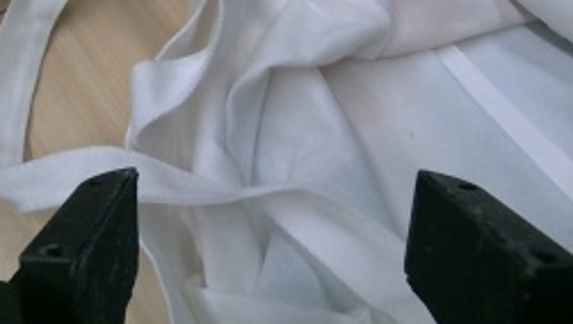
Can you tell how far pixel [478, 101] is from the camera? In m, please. about 0.239 m
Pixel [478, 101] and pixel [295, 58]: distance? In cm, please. about 9.2 cm
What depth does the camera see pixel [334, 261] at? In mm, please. about 176 mm
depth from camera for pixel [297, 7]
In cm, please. about 23.2 cm
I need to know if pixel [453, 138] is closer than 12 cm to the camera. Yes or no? no
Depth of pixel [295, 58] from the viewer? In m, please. about 0.203 m
